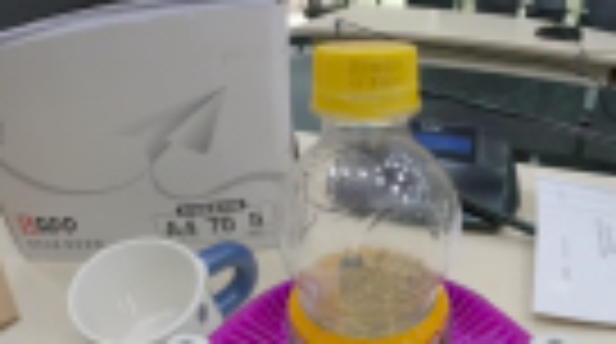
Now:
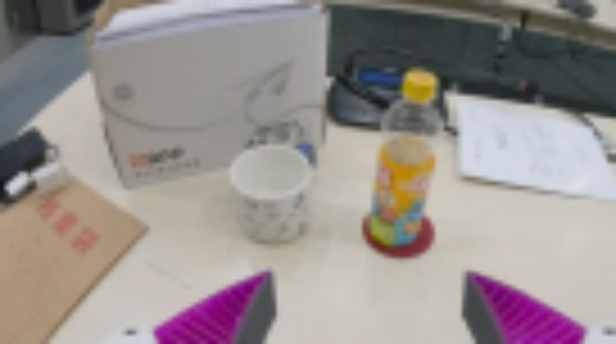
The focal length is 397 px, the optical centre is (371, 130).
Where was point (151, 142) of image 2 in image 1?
[36, 203]
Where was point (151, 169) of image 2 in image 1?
[45, 240]
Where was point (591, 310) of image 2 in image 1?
out of view
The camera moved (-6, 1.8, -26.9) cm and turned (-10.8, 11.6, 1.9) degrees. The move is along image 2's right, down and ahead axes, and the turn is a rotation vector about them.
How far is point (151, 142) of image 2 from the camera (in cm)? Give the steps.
Same point in image 1: (36, 203)
Lens distortion: too large to triangulate
Estimated depth ≈ 46.5 cm
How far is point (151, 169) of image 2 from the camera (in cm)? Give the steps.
Same point in image 1: (45, 240)
Lens distortion: too large to triangulate
Estimated depth ≈ 48.7 cm
